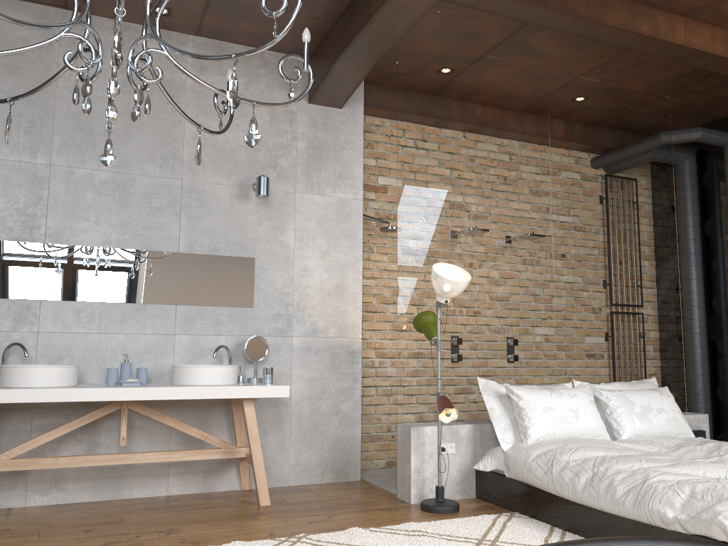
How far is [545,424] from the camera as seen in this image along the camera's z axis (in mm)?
4117

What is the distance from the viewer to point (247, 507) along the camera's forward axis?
4007mm

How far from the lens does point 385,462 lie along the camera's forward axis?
5.45m

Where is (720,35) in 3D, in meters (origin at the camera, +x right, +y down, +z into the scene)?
(2.60, -1.73, 4.59)

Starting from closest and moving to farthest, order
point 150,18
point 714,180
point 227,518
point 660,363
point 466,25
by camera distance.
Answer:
point 150,18
point 227,518
point 466,25
point 660,363
point 714,180

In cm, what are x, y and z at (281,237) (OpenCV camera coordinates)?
(-63, -27, 487)

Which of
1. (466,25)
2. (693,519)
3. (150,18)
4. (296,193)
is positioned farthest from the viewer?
(296,193)

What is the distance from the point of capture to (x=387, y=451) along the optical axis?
18.0 feet

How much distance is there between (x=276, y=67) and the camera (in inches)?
197

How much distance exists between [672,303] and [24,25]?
5.35 m

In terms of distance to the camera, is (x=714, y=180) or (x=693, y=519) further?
(x=714, y=180)

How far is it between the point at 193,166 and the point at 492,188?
90.0 inches

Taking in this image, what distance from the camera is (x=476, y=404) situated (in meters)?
4.66

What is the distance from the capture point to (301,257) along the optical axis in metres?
4.92

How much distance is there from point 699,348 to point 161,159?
5256 mm

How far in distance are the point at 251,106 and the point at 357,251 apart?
1.40 meters

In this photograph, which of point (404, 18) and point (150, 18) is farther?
point (404, 18)

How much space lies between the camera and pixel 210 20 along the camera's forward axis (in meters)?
4.56

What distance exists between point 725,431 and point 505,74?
407 centimetres

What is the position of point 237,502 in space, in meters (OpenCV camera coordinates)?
(-0.83, 1.51, 4.14)

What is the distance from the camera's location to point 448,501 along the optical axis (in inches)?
159

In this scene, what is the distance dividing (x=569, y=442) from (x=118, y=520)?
2.76 m

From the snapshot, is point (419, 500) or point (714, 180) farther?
point (714, 180)
